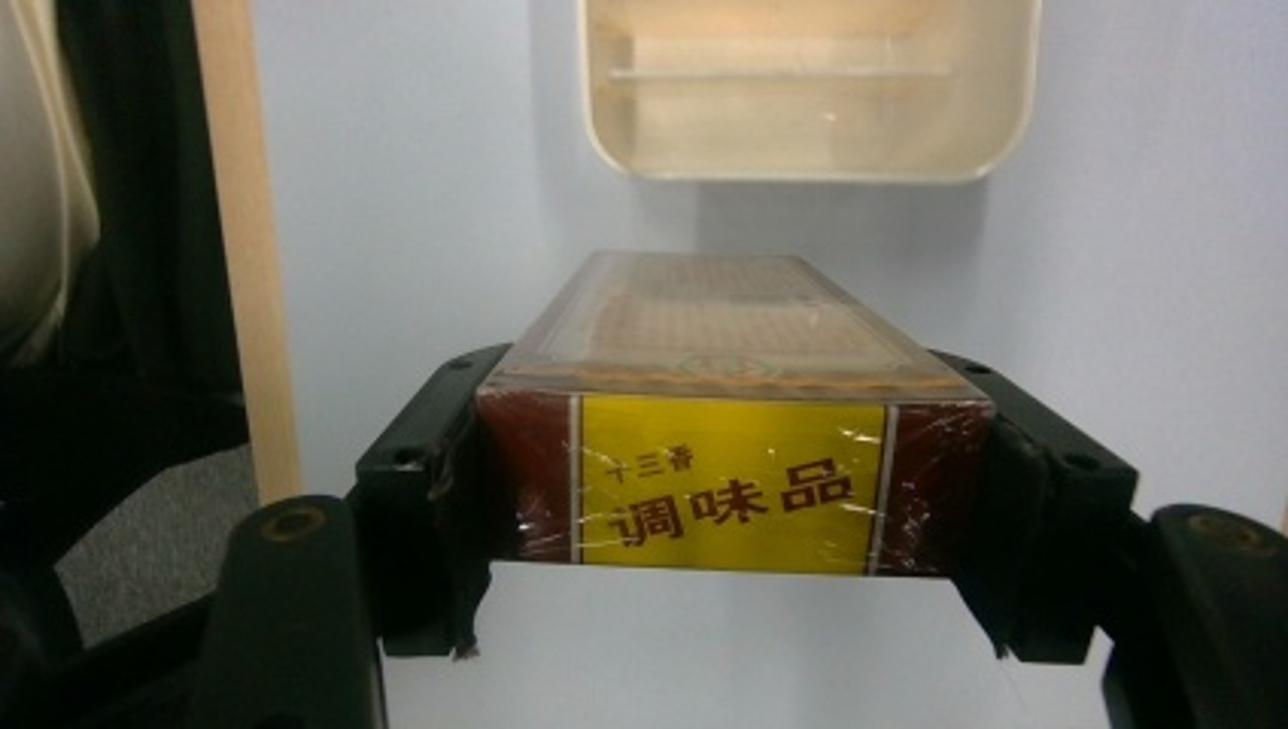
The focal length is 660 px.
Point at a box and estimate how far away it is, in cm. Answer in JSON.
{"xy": [730, 432], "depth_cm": 7.6}
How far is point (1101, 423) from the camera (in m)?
0.328
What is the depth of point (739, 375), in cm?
8.4
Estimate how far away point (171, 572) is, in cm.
101.9
